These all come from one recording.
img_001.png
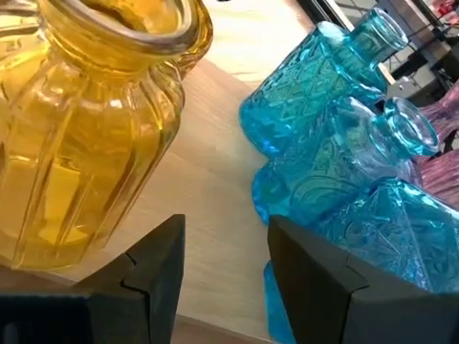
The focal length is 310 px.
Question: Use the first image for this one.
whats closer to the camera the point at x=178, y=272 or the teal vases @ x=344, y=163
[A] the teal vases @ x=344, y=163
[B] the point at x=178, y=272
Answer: [B]

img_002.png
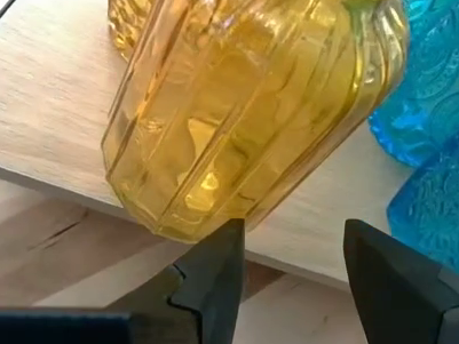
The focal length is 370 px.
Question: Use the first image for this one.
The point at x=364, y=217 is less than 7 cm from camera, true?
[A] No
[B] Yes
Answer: [A]

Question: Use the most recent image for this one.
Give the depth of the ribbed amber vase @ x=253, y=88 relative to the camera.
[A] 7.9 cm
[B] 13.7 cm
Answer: [A]

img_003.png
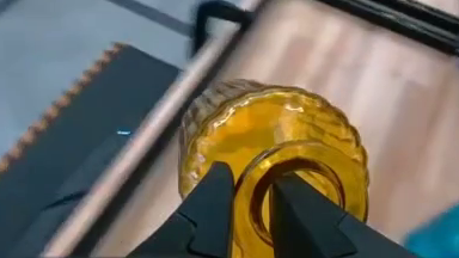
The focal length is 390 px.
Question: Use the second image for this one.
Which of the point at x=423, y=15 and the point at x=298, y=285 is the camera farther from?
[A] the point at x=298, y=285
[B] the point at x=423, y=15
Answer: [A]

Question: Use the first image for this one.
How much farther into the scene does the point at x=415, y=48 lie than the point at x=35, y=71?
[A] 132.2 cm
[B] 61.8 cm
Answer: [A]

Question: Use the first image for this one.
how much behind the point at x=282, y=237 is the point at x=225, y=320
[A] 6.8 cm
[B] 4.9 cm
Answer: [A]

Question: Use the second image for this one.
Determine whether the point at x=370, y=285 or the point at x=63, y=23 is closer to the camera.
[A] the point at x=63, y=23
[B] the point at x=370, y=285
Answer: [B]

